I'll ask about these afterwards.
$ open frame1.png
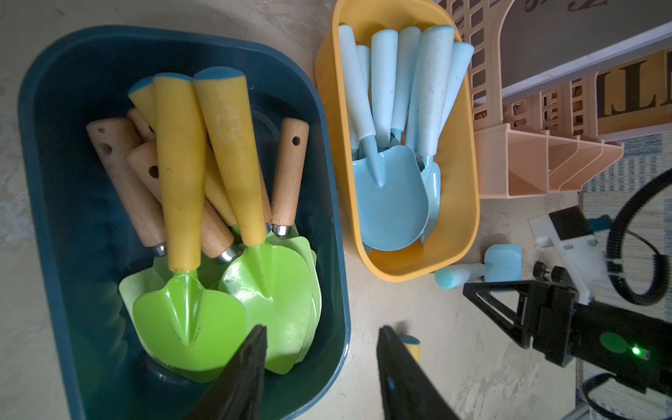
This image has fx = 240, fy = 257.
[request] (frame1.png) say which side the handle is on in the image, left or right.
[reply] left
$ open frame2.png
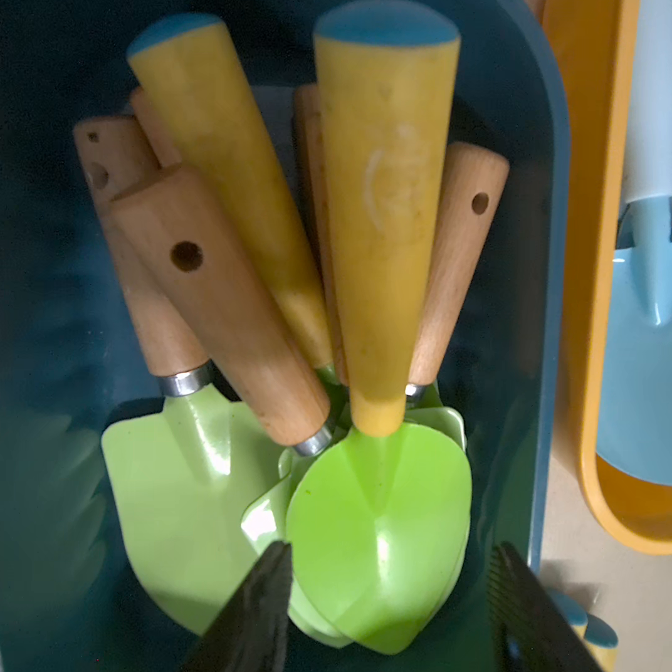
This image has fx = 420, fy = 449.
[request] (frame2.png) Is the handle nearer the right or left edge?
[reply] left
